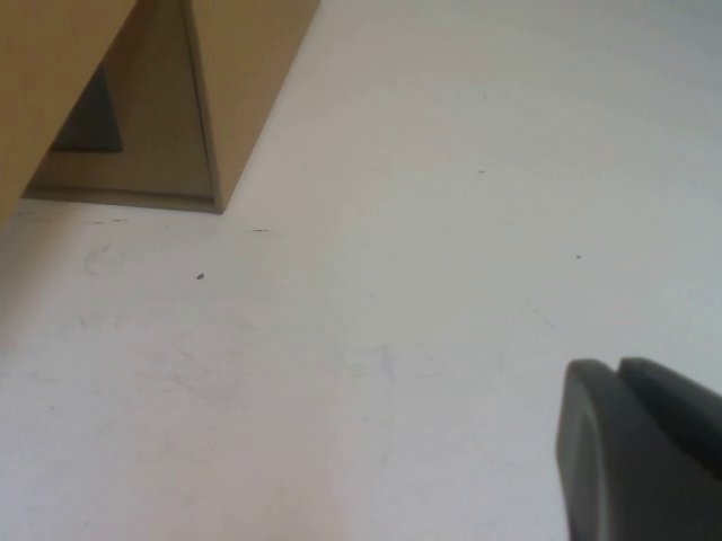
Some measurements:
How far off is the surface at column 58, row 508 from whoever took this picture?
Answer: approximately 9.8 inches
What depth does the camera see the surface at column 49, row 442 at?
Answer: approximately 10.7 inches
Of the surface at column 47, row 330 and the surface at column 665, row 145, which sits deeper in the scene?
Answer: the surface at column 665, row 145
